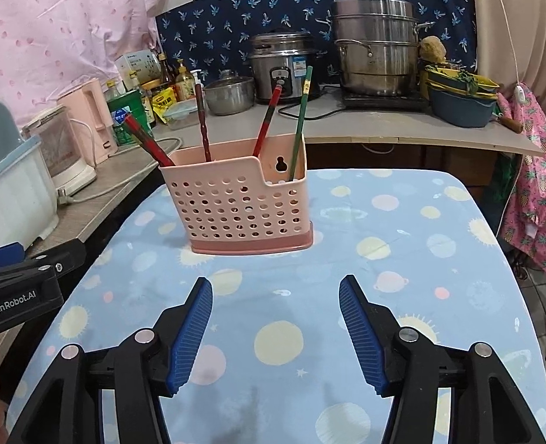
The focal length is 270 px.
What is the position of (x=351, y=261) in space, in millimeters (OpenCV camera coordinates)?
(102, 52, 340)

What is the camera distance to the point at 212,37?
100.6 cm

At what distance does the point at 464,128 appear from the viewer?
59.6cm

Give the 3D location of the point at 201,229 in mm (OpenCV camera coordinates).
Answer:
(-103, 11, 377)

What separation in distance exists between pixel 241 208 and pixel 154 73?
43.72 inches

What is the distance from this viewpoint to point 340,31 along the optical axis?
0.66 meters

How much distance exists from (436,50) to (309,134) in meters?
0.59

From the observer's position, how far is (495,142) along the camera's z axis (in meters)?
0.52

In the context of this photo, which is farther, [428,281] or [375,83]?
[375,83]

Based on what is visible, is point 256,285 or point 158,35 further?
point 158,35

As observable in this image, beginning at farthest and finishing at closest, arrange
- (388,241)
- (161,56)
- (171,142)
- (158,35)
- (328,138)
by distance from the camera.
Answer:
(158,35) → (161,56) → (171,142) → (328,138) → (388,241)

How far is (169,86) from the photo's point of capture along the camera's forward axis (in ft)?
3.12

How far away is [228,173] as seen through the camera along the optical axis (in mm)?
311

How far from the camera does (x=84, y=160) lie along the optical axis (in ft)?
1.95

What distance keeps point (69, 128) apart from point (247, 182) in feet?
1.90

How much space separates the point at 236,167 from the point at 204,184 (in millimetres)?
49

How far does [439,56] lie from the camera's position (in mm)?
661

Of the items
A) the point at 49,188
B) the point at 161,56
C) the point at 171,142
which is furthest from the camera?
the point at 161,56

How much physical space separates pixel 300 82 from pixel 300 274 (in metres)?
0.73

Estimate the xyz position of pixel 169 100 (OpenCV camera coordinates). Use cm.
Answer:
(-41.8, -48.6, 95.5)

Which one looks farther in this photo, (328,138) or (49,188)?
(328,138)

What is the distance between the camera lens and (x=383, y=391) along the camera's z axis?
6.1 centimetres

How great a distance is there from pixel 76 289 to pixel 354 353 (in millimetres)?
441
